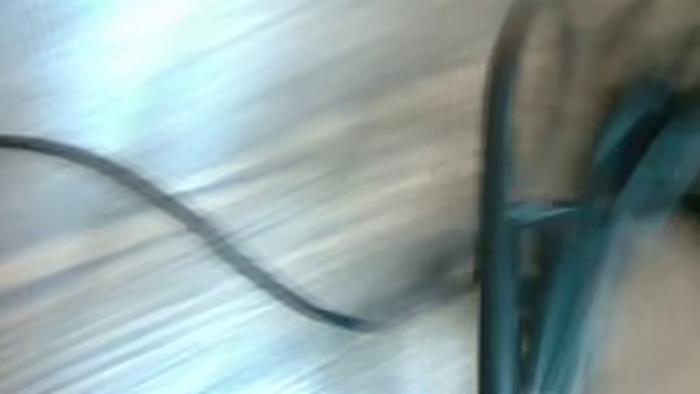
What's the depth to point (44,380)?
12.1 in.
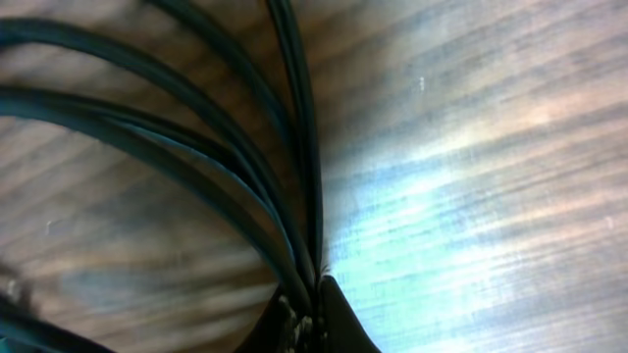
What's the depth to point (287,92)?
3.0 in.
